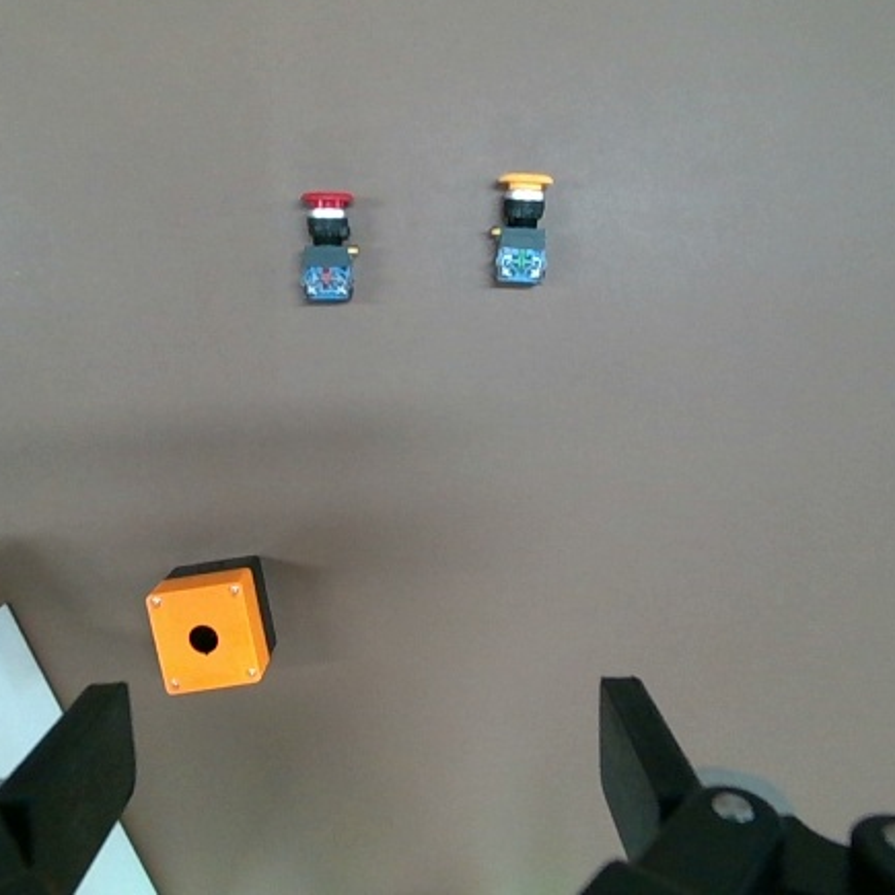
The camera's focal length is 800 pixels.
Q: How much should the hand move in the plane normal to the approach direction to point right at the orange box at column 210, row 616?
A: Go 0.136 m to the left and 0.142 m down.
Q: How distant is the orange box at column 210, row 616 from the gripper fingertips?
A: About 0.448 m straight-line.
